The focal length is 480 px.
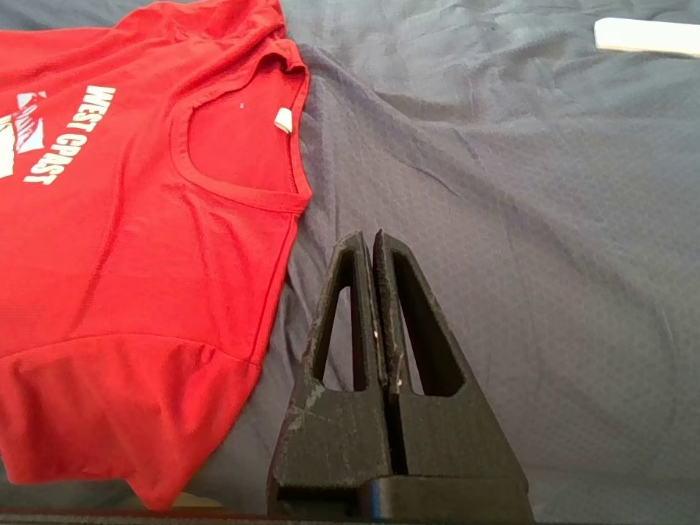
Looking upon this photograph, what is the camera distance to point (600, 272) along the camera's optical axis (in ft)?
0.756

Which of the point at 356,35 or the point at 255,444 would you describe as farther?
the point at 356,35

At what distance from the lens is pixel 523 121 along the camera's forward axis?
0.895ft

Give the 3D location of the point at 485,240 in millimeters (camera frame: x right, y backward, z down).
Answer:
(67, -241, -11)

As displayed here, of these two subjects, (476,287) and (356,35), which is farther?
(356,35)

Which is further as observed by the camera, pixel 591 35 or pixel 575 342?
pixel 591 35

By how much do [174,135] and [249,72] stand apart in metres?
0.064

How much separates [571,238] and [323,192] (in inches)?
5.02

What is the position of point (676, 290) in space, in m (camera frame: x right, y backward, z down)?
(0.152, -0.226, 0.013)

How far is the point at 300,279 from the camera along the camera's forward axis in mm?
231

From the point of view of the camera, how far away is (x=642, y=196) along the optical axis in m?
0.245

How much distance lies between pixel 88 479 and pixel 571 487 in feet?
0.653

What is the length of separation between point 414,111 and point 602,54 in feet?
0.395

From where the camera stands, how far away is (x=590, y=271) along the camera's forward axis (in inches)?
9.10

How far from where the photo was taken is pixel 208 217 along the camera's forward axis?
241mm

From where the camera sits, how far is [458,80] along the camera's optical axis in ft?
0.947

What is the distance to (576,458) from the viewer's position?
0.201 m

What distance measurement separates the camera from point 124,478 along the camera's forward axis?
192 mm

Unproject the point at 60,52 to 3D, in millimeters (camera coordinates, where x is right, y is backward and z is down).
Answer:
(-187, -295, -136)

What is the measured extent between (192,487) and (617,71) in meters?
0.318

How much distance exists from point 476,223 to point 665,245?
89 mm
